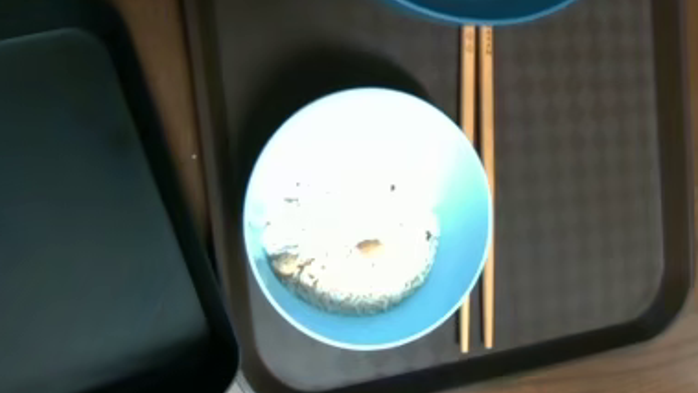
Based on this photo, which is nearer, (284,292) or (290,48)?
(284,292)

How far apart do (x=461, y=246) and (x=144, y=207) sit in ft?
0.514

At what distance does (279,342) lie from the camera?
0.313 meters

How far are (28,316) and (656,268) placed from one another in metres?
0.366

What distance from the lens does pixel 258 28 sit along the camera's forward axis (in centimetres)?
30.9

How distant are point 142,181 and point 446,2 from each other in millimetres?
177

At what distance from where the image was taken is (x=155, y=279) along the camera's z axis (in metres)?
0.296

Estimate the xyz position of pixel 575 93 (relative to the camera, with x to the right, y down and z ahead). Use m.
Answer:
(0.140, -0.064, 0.363)

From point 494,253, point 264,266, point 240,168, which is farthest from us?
point 494,253

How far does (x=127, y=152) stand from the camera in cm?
29.3

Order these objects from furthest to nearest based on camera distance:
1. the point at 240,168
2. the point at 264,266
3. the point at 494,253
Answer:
the point at 494,253
the point at 240,168
the point at 264,266

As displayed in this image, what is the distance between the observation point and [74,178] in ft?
0.938

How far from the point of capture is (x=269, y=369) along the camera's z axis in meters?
0.312

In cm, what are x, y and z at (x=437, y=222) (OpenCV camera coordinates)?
(4.8, 1.4, 31.8)

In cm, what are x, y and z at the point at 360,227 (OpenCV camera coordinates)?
(0.6, 1.6, 30.9)

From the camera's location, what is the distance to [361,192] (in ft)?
1.019

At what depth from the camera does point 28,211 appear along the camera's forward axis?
0.921 feet

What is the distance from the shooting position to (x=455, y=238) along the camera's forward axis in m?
0.309

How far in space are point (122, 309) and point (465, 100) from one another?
8.24 inches

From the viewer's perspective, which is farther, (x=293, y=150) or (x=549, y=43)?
(x=549, y=43)

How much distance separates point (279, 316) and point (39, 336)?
109 mm

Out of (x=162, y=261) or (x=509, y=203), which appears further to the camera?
(x=509, y=203)

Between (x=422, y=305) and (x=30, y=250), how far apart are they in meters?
0.185
